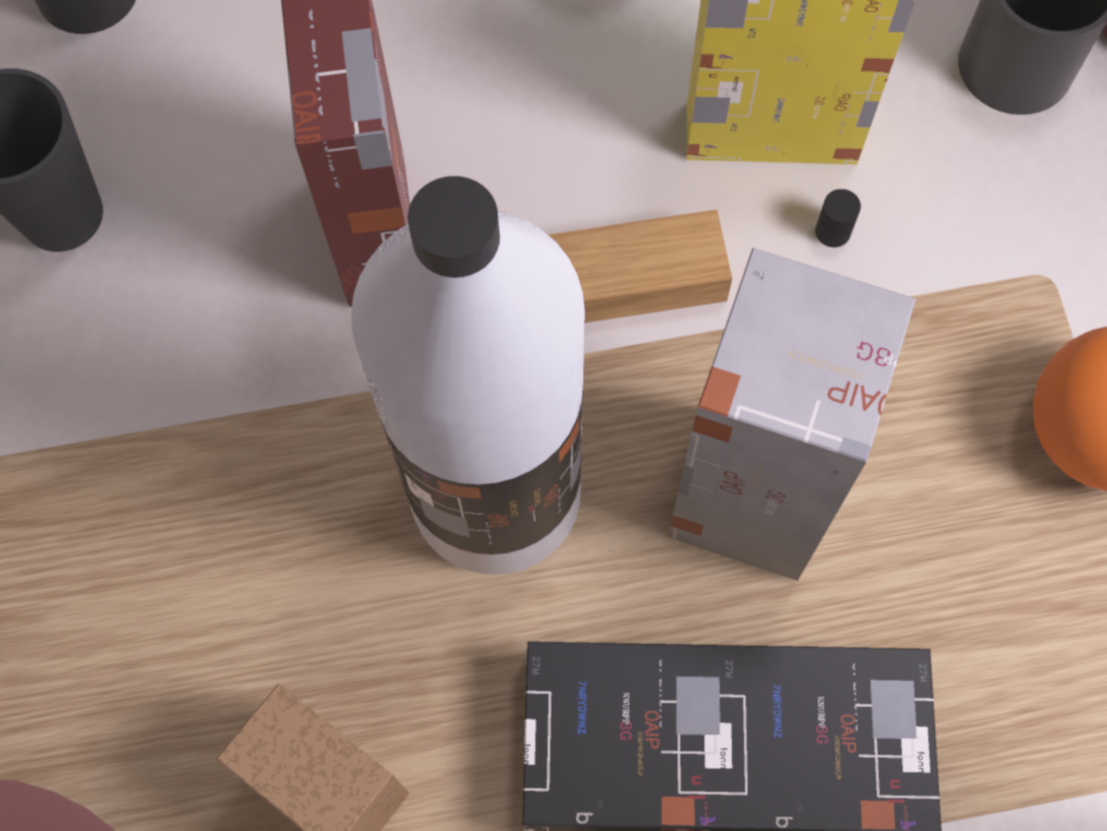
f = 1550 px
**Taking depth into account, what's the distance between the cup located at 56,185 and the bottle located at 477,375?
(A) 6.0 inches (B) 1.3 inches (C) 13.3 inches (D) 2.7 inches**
C

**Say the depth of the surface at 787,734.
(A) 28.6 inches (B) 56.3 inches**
A

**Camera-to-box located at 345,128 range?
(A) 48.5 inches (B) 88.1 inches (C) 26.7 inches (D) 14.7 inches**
C

